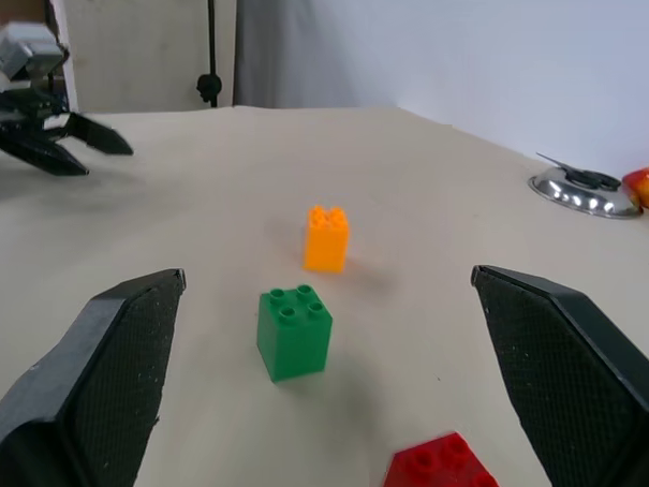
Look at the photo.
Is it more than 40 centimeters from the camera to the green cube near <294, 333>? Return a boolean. False
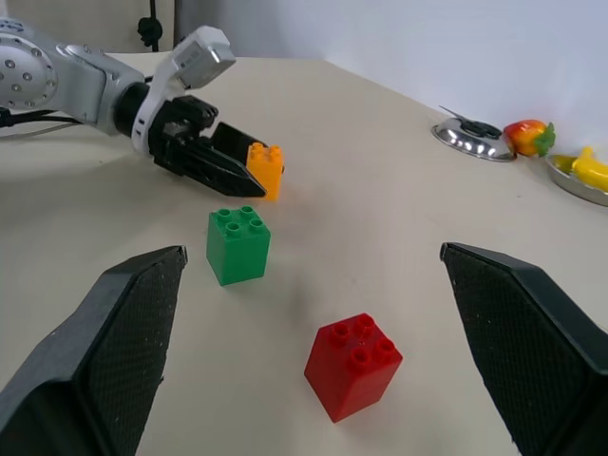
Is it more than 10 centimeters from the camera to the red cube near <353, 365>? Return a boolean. True
